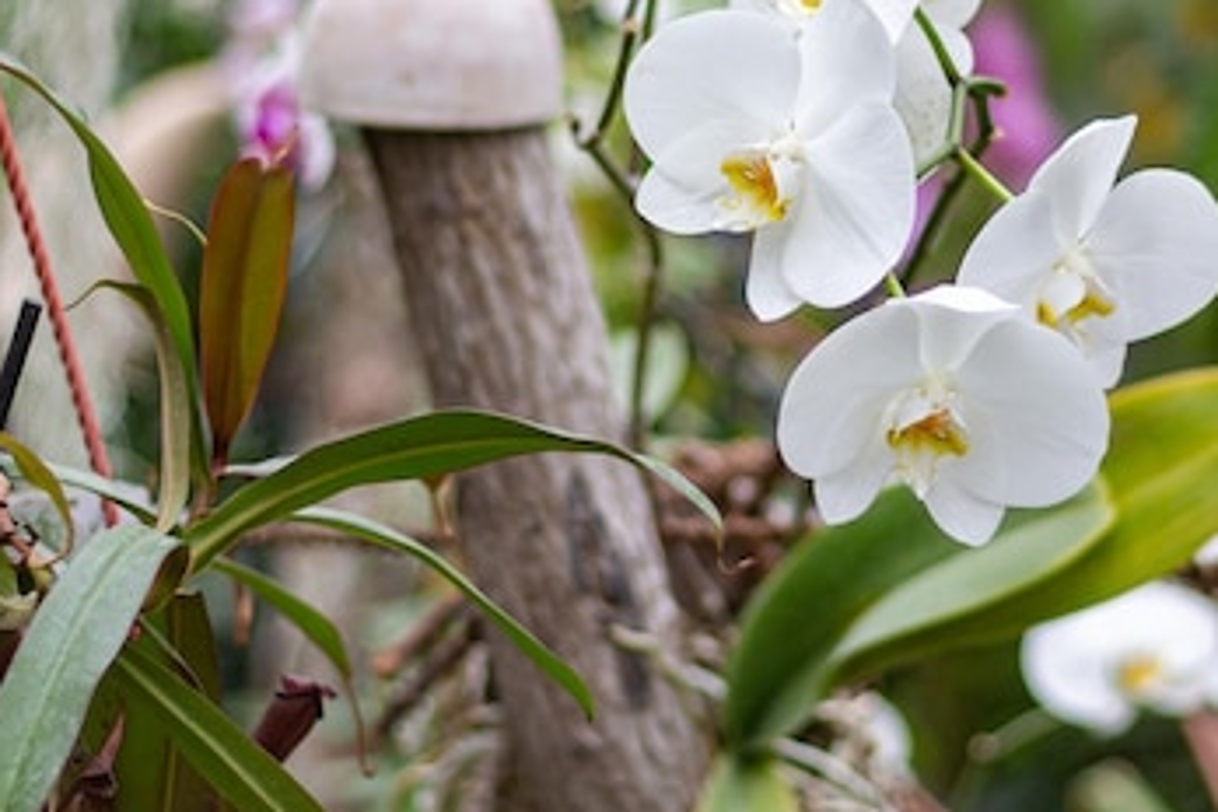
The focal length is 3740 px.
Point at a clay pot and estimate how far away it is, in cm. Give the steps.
Location: (432, 26)
Edges: (313, 5), (558, 50)
Span in the image = √((558 − 313)² + (50 − 5)²) = 249 px
Real span ≈ 7.6 cm
Depth = focal length × real span ÷ span in the image = 3740 × 7.6 ÷ 249 = 114.2 cm
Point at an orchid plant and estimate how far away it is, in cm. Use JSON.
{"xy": [873, 386], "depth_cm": 92.8}
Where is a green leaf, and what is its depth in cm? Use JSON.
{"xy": [1030, 558], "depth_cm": 112.5}
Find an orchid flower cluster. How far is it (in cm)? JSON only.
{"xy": [887, 120], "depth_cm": 92.2}
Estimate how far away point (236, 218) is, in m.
0.990
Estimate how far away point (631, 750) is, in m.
1.156
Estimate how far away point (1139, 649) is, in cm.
148.5
